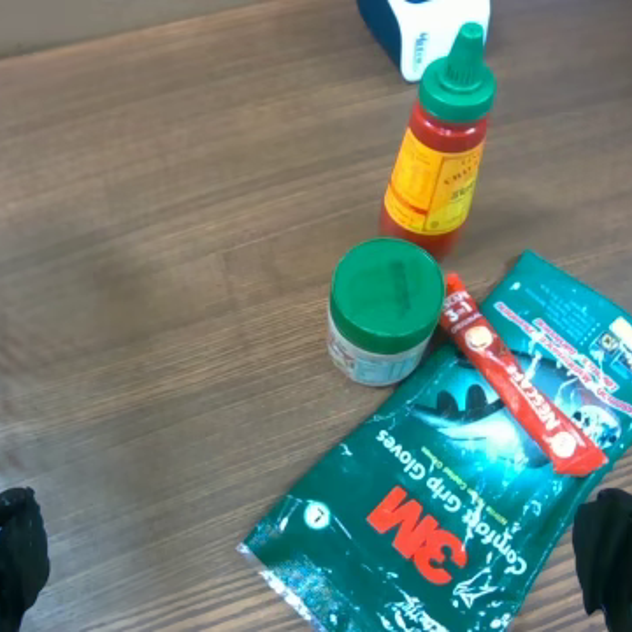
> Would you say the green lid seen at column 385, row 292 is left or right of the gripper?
Right
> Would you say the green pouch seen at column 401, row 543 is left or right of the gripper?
Right
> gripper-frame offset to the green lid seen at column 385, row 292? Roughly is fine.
4 centimetres right, 6 centimetres down and 23 centimetres forward
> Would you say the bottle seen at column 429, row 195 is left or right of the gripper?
Right
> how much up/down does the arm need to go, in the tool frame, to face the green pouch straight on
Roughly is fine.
19 centimetres down
